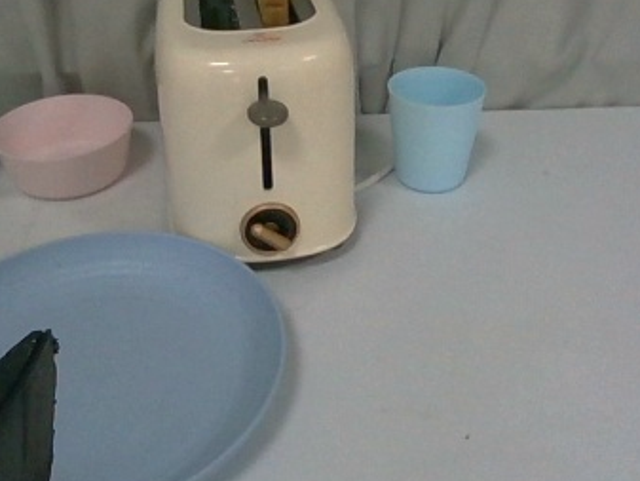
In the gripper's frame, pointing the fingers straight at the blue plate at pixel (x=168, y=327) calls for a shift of 75mm to the left and 259mm down.
